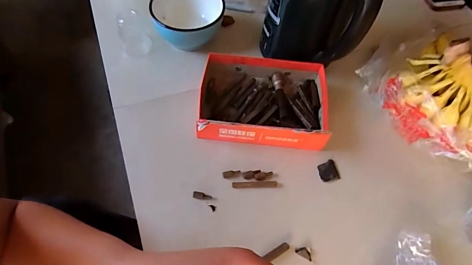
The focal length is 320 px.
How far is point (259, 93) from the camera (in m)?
0.53
